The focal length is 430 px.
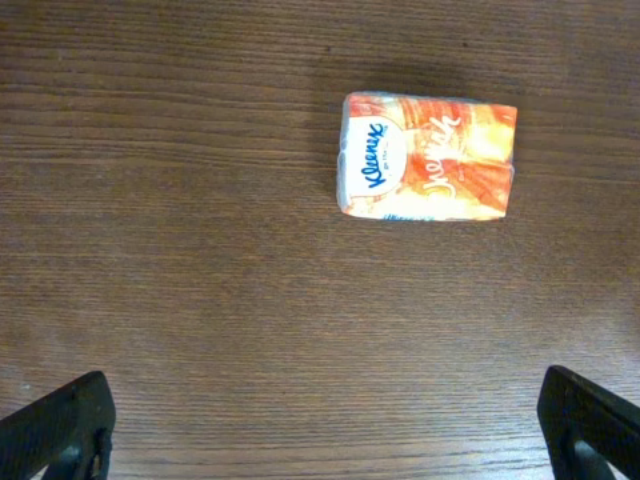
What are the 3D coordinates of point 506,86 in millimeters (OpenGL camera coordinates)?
(92, 76, -211)

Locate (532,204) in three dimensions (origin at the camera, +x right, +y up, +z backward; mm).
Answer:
(108, 18, -217)

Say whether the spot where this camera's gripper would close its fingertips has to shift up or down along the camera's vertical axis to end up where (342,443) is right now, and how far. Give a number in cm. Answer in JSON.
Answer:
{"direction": "down", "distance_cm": 7.2}

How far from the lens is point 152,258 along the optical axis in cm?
21.2

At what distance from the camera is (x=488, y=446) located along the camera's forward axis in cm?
22.7

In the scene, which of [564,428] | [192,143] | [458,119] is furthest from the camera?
[192,143]

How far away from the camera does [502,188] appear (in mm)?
192

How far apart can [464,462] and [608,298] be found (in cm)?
11.5

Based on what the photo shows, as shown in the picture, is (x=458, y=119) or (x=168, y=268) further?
(x=168, y=268)

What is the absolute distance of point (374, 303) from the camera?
0.22 metres

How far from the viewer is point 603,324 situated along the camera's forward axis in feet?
0.73

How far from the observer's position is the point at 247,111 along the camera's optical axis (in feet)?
0.68

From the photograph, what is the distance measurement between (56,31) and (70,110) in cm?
3.6

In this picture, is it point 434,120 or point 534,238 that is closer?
point 434,120

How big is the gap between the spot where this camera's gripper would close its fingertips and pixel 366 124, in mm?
123

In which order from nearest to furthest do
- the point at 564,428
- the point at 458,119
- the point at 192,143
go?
the point at 564,428 < the point at 458,119 < the point at 192,143

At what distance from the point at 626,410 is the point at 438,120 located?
136 millimetres

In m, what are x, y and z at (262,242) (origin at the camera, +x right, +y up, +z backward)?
(-0.028, -0.001, -0.213)

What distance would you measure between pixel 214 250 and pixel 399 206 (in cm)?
9.2

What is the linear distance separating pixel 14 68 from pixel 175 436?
0.19 m

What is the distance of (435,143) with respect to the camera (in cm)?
18.6

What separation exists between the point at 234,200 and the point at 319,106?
6.1cm

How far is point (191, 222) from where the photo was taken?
0.692 ft

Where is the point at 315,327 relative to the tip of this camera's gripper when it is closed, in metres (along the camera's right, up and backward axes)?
(-0.003, -0.010, -0.123)

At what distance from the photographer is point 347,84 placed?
0.683 ft

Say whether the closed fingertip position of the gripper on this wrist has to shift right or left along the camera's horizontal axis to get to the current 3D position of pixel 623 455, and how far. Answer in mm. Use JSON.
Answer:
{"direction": "right", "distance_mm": 48}
